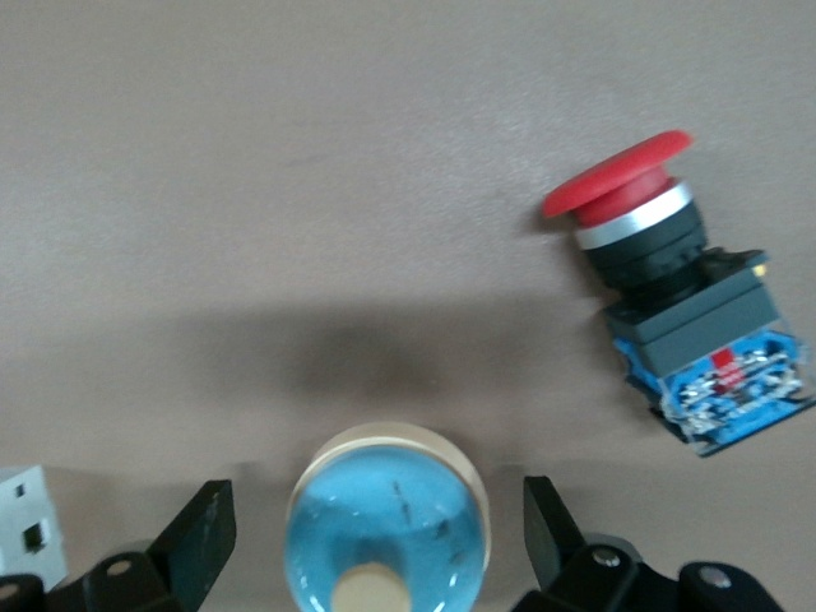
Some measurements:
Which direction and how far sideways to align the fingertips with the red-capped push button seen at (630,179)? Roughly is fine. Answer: 0.06 metres to the right
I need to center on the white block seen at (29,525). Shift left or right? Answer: left
